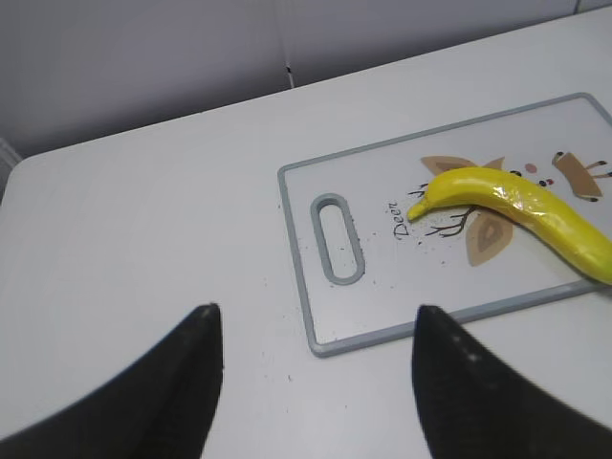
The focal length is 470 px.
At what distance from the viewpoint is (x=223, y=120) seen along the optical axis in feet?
2.042

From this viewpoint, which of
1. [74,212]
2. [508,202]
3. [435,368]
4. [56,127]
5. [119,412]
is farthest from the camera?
[56,127]

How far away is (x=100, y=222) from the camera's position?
54.8 centimetres

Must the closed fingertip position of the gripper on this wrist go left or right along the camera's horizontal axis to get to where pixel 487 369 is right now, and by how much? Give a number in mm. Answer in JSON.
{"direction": "right", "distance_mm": 32}

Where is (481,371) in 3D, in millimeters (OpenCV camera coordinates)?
(34, 30, 92)

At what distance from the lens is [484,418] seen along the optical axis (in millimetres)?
91

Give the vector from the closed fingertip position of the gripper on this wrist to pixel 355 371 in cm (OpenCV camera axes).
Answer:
(3.7, 9.9, 27.7)

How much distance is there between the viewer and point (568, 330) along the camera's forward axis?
38.9 centimetres

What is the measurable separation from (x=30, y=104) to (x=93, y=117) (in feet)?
0.248

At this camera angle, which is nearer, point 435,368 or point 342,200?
point 435,368

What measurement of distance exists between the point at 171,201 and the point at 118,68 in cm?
20.3

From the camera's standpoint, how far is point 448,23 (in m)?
0.647

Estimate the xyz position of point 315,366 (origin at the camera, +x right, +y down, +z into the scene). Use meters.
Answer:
(0.006, 0.130, 0.404)

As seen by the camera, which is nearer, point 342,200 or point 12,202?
point 342,200

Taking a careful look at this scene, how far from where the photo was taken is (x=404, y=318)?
411 millimetres

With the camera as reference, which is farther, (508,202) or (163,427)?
(508,202)

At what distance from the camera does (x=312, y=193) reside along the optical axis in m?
0.515

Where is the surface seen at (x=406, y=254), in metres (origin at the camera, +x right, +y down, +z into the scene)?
(0.094, 0.038, 0.448)

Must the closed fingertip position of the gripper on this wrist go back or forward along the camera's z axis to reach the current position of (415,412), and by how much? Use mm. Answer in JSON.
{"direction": "forward", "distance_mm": 249}

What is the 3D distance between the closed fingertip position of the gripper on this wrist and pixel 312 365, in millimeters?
301

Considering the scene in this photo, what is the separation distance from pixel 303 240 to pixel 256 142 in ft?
0.550

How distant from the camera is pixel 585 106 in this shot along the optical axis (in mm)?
526

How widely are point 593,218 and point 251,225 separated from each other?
334mm

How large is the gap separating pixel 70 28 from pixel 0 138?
19.3 centimetres

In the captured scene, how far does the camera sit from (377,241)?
0.462 metres

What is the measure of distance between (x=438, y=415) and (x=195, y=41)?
0.586 m

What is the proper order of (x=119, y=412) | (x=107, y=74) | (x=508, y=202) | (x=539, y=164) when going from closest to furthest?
(x=119, y=412) → (x=508, y=202) → (x=539, y=164) → (x=107, y=74)
